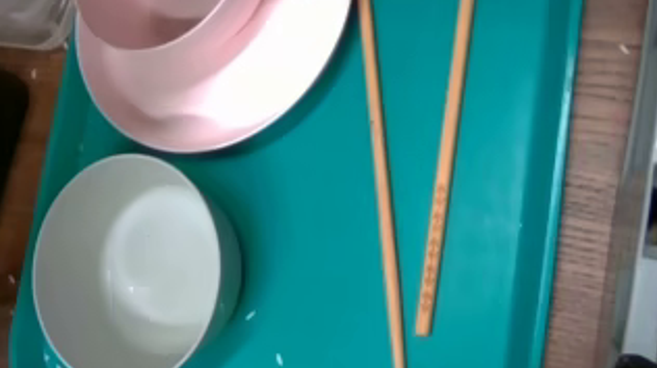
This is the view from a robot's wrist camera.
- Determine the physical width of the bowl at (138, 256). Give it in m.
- Around 0.113 metres across.
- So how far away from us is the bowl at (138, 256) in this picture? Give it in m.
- 0.398 metres, roughly.
